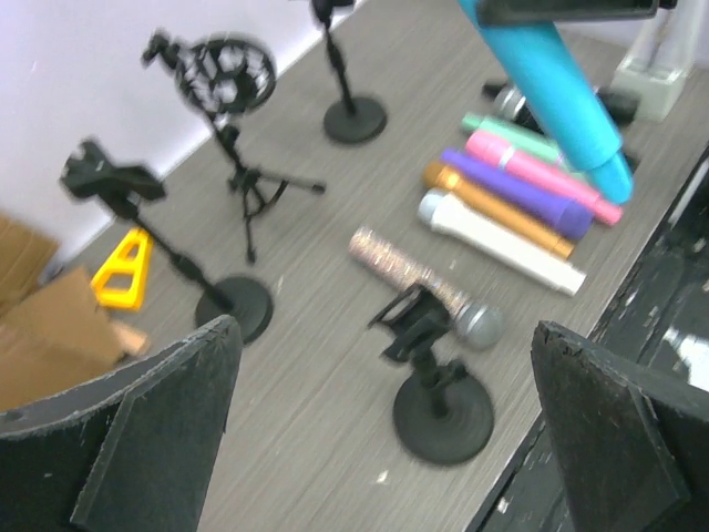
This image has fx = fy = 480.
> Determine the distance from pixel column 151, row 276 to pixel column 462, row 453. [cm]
Around 51.6cm.
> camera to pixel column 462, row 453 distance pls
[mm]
Approximately 497mm.
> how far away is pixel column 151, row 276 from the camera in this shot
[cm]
Its depth is about 74.2cm.
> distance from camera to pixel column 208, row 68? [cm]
The camera is 49.4cm from pixel column 208, row 68.
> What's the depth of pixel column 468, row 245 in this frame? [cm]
Somewhere near 64.2cm.
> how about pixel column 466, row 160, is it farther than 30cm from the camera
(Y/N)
Y
